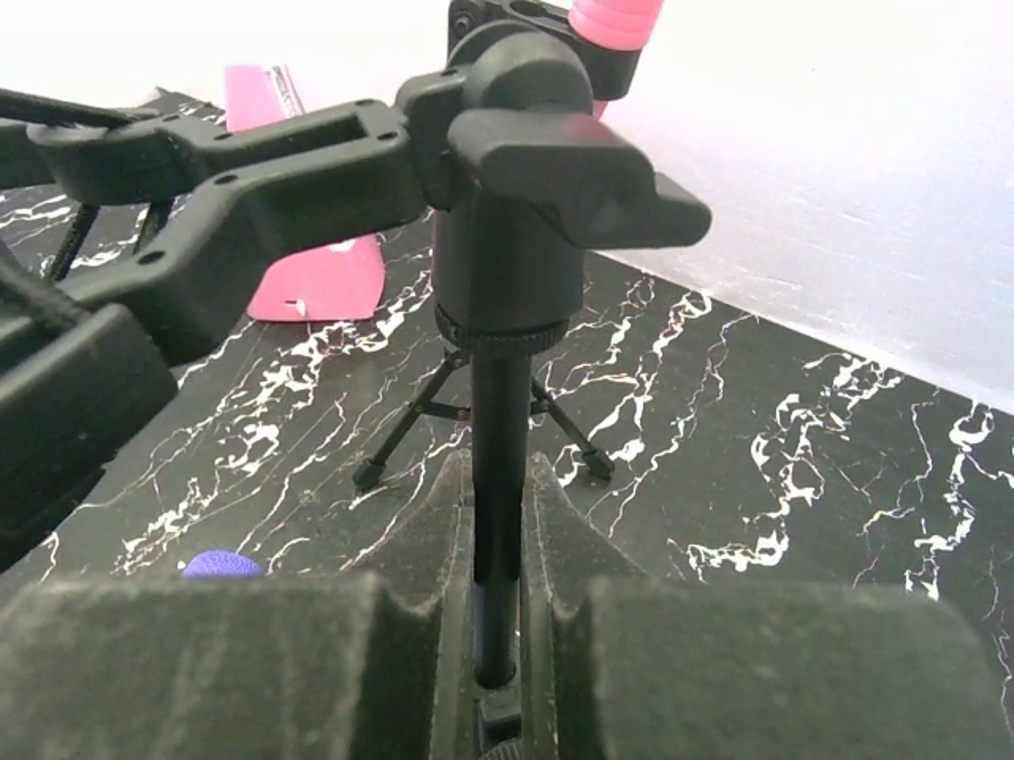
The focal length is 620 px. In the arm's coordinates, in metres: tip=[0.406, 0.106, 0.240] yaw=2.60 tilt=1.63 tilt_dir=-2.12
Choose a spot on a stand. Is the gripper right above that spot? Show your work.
Stand: at (599, 466)
Where the gripper would land: (501, 468)
Error right in the image ≈ 0.064 m
Error up in the image ≈ 0.154 m
Image right, in the arm's axes = (cos(yaw), sin(yaw)) = (cos(2.60), sin(2.60)) = (-0.857, 0.516)
Image up, in the arm's axes = (-sin(yaw), cos(yaw)) = (-0.516, -0.857)
Move = error right × image right + error up × image up = 0.064 × (-0.857, 0.516) + 0.154 × (-0.516, -0.857) = (-0.134, -0.099) m
New position = tip + move = (0.406, 0.106) + (-0.134, -0.099) = (0.272, 0.007) m
Distance to move = √((-0.134)² + (-0.099)²) = 0.167 m
Lined up (within 0.02 m)? 0.167 ≥ 0.02, so no
